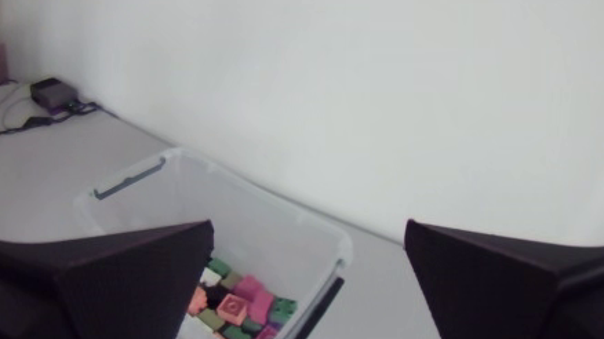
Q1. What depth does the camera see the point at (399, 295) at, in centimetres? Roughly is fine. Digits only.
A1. 48

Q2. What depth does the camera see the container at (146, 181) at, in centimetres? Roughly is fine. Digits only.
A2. 39

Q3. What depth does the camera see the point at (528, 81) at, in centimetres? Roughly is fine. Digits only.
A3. 38

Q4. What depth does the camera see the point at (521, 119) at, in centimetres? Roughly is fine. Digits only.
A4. 41

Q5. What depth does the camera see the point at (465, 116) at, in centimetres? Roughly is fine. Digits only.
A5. 45

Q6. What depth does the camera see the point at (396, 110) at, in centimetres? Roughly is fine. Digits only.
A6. 50

